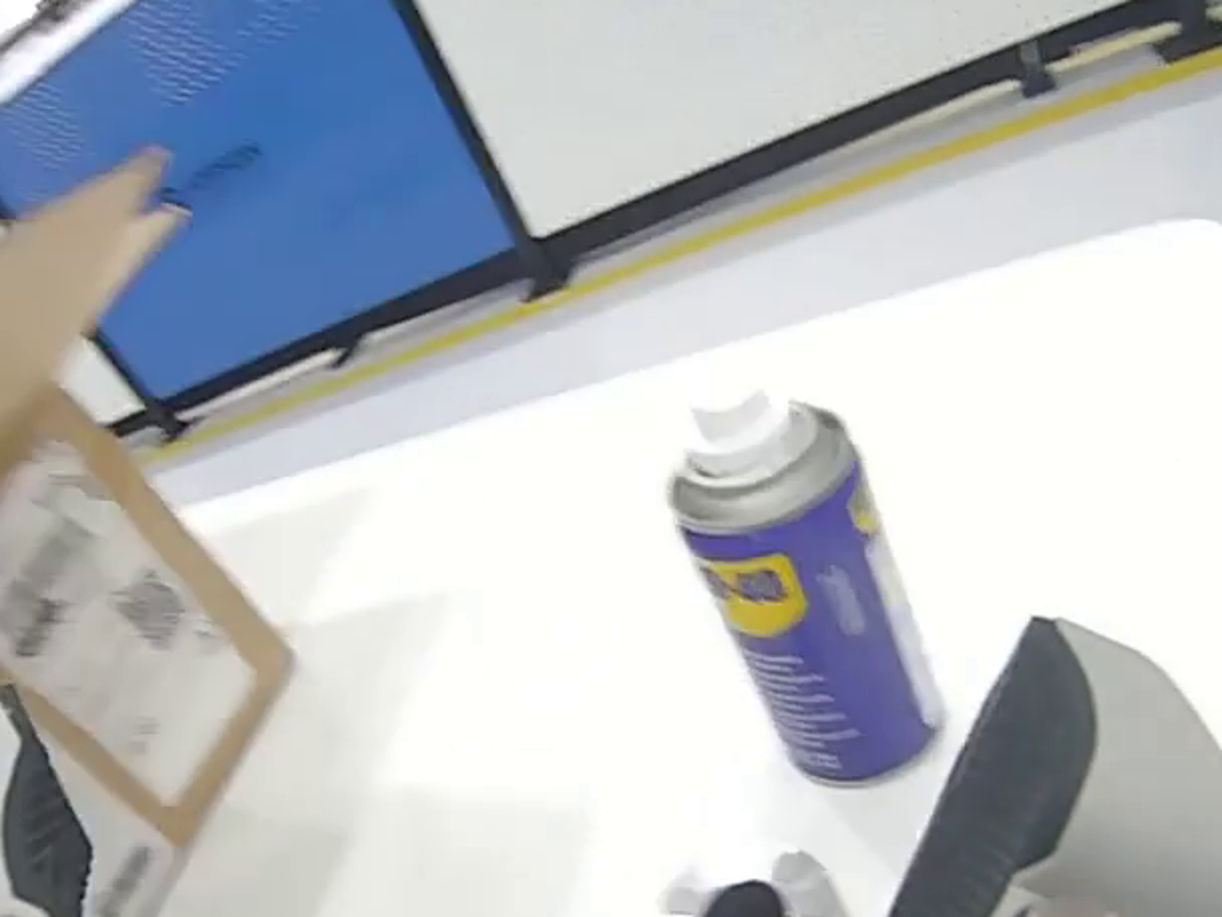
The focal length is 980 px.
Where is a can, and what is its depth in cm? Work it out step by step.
Pixel: (770, 497)
Opposite edges: (721, 616), (891, 560)
Apparent span = sqrt((891 - 721)**2 + (616 - 560)**2) = 179 px
Actual span ~ 4.1 cm
Depth = focal length * actual span / apparent span = 980 * 4.1 / 179 = 22.4 cm
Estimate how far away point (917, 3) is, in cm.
193.8
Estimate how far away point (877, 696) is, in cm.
23.9
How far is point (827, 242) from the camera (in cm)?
191.7
